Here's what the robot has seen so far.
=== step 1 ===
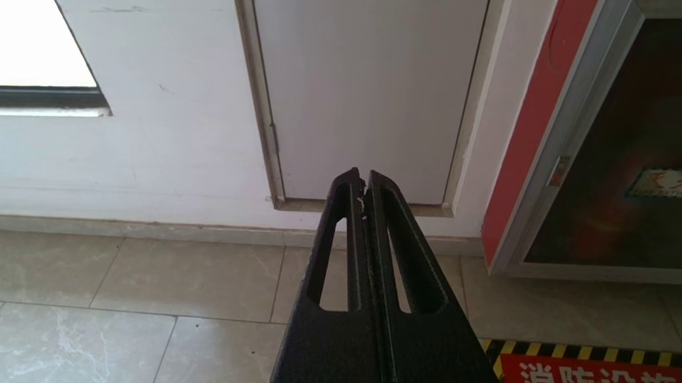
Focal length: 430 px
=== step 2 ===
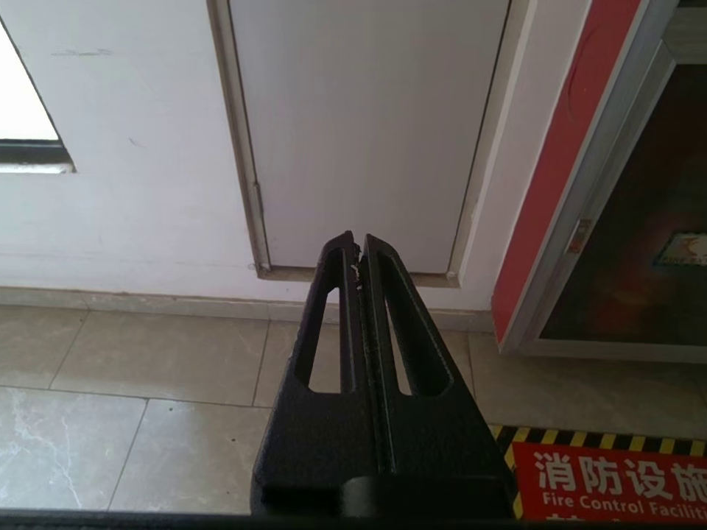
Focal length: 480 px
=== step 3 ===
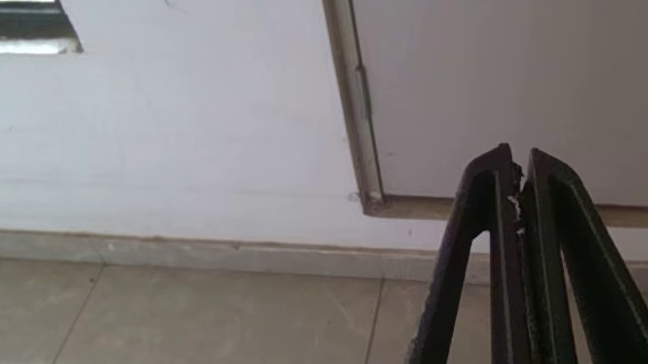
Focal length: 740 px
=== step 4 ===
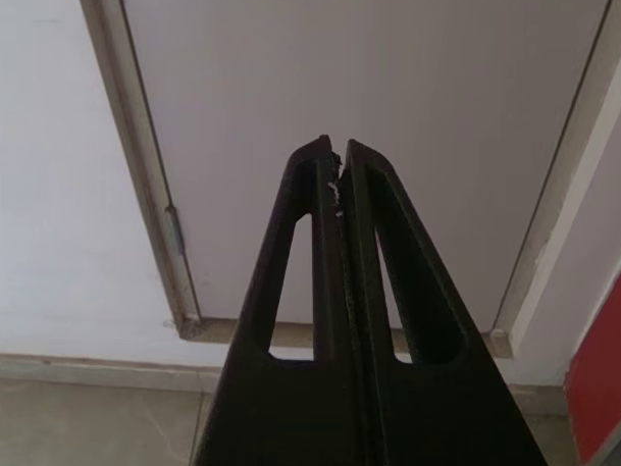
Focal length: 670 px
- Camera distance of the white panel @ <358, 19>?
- The white panel @ <358, 19> sits 69.2 cm from the camera.
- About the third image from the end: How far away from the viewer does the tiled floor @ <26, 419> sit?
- The range from the camera to the tiled floor @ <26, 419> is 125.7 cm.
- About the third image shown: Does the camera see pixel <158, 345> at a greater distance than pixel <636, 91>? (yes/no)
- Yes.
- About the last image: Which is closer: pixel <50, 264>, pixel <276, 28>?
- In the depth comparison of pixel <50, 264> and pixel <276, 28>, the closer one is pixel <276, 28>.
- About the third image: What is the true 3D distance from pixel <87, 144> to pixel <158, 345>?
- The Euclidean distance from pixel <87, 144> to pixel <158, 345> measures 40.4 cm.
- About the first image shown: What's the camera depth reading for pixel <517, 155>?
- The depth of pixel <517, 155> is 104.6 cm.
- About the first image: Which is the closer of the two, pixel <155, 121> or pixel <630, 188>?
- Between pixel <155, 121> and pixel <630, 188>, the lens is nearest to pixel <630, 188>.
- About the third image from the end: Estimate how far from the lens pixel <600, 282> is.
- In camera coordinates, pixel <600, 282> has a depth of 105.4 cm.
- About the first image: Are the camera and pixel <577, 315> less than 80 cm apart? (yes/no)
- No.
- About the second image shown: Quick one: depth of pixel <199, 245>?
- Pixel <199, 245> sits 128.5 cm from the camera.
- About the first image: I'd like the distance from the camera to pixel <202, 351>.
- In camera coordinates, pixel <202, 351> has a depth of 124.7 cm.
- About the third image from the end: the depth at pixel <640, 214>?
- From the look of it, pixel <640, 214> is 91.6 cm from the camera.
